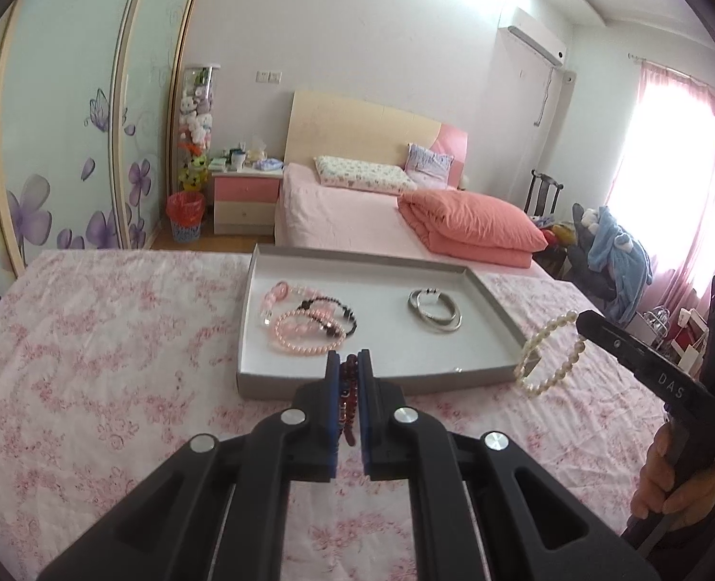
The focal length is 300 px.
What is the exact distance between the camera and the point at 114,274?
0.962ft

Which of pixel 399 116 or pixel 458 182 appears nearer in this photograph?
pixel 399 116

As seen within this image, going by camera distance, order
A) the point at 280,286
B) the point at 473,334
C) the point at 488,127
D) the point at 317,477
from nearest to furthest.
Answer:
the point at 317,477
the point at 280,286
the point at 473,334
the point at 488,127

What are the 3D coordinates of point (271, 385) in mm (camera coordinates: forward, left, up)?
(216, 67, -75)

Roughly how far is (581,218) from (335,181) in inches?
73.42

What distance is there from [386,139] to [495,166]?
124.9 cm

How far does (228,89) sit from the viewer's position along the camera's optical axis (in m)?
1.574

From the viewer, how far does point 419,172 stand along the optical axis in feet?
7.027

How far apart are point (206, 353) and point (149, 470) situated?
0.422ft

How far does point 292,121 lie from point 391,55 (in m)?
0.951

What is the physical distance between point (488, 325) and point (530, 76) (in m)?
3.121

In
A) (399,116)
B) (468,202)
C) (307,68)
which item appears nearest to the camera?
(468,202)

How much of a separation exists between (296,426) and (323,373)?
20.3 cm

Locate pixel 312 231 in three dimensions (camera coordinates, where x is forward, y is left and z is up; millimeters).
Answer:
(1210, 188, 247)

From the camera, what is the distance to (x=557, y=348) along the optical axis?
1.261ft

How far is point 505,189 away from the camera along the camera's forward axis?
2.730 meters

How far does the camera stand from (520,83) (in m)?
2.011

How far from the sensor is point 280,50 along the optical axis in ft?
4.933

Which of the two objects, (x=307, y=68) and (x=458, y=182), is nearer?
(x=307, y=68)

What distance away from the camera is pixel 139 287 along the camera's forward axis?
11.47 inches

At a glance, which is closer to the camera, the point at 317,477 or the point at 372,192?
the point at 317,477

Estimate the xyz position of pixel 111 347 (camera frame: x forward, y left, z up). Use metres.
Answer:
(0.212, 0.245, -0.058)

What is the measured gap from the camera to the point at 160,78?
3.755 feet
